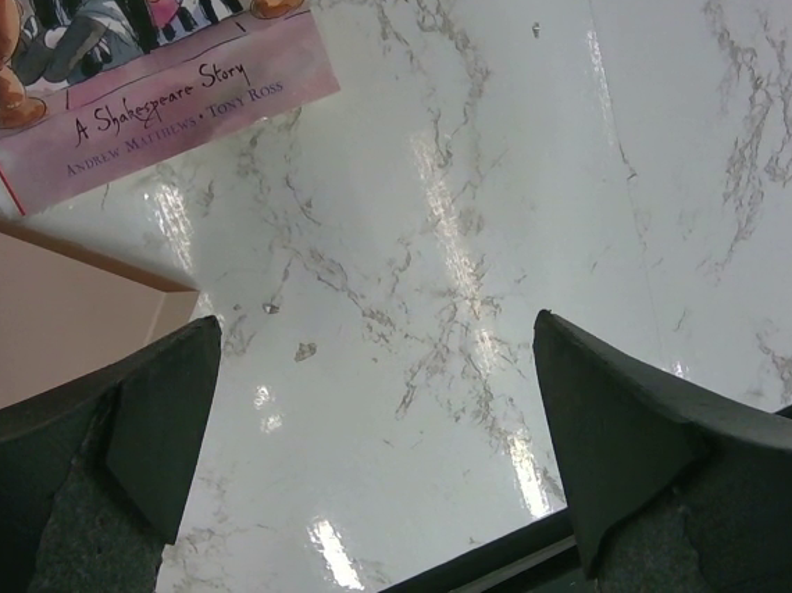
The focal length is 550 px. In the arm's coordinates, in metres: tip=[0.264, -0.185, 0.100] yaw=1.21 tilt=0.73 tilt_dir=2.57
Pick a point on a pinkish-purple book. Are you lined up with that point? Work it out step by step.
Pinkish-purple book: pixel (100, 50)
Going straight down, the gripper lands at: (340, 270)
Gap right in the image ≈ -0.086 m
Gap up in the image ≈ 0.085 m
Image right, in the arm's axes = (cos(yaw), sin(yaw)) = (cos(1.21), sin(1.21)) = (0.353, 0.936)
Image up, in the arm's axes = (-sin(yaw), cos(yaw)) = (-0.936, 0.353)
Move = gap right × image right + gap up × image up = -0.086 × (0.353, 0.936) + 0.085 × (-0.936, 0.353) = (-0.110, -0.050) m
New position = tip + move = (0.264, -0.185) + (-0.110, -0.050) = (0.154, -0.235) m
Length of the move = √((-0.110)² + (-0.050)²) = 0.121 m
Lined up (within 0.02 m)? 0.121 ≥ 0.02, so no
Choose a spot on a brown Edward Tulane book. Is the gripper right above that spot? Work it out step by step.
Brown Edward Tulane book: pixel (32, 311)
Going straight down, the gripper lands at: (340, 270)
Gap right in the image ≈ -0.117 m
Gap up in the image ≈ -0.008 m
Image right, in the arm's axes = (cos(yaw), sin(yaw)) = (cos(1.21), sin(1.21)) = (0.353, 0.936)
Image up, in the arm's axes = (-sin(yaw), cos(yaw)) = (-0.936, 0.353)
Move = gap right × image right + gap up × image up = -0.117 × (0.353, 0.936) + (-0.008) × (-0.936, 0.353) = (-0.034, -0.112) m
New position = tip + move = (0.264, -0.185) + (-0.034, -0.112) = (0.230, -0.297) m
Length of the move = √((-0.034)² + (-0.112)²) = 0.117 m
Lined up (within 0.02 m)? 0.117 ≥ 0.02, so no
